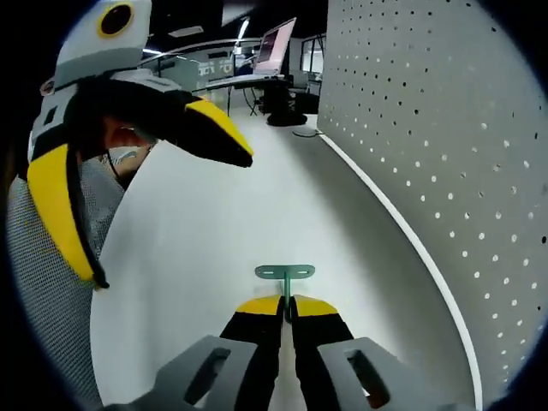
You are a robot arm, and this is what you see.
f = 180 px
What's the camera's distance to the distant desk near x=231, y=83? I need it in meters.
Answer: Somewhere near 0.450 meters.
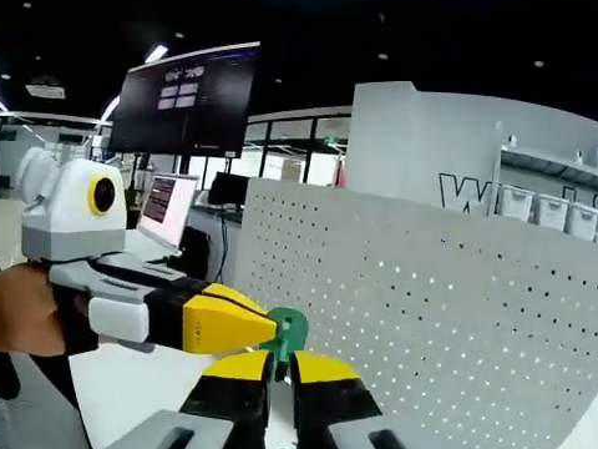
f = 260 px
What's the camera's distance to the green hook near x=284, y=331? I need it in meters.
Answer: Somewhere near 0.132 meters.
